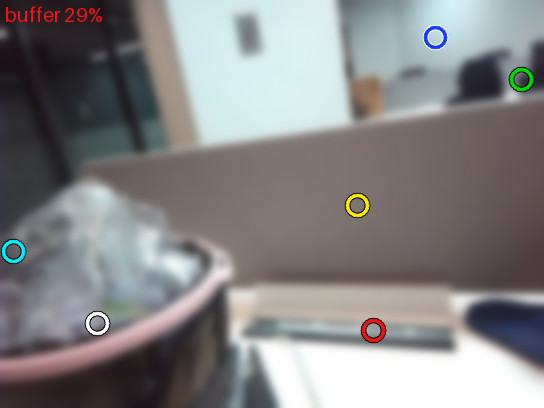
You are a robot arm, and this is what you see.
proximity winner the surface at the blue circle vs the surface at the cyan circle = surface at the cyan circle
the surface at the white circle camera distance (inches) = 12.5
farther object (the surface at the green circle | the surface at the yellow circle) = surface at the green circle
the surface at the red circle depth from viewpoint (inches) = 26.8
